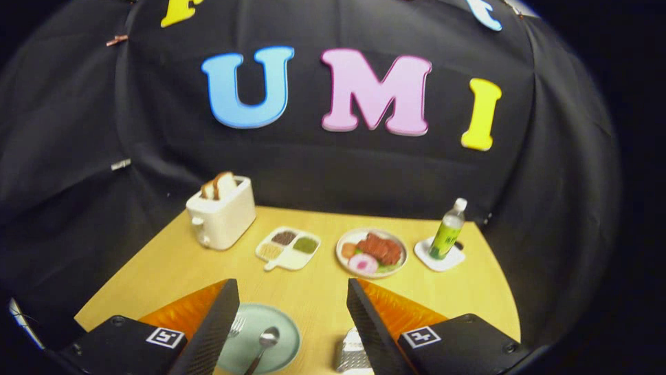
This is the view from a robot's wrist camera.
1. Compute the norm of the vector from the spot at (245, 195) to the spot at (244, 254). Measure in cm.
Around 21.4 centimeters.
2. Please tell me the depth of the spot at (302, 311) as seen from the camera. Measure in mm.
Around 422 millimeters.
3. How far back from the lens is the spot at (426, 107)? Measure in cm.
Around 63.4 centimeters.
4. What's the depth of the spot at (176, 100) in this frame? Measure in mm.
Around 617 millimeters.
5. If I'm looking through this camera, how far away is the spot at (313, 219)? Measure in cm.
Around 79.1 centimeters.
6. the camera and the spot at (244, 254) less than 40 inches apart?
Yes.
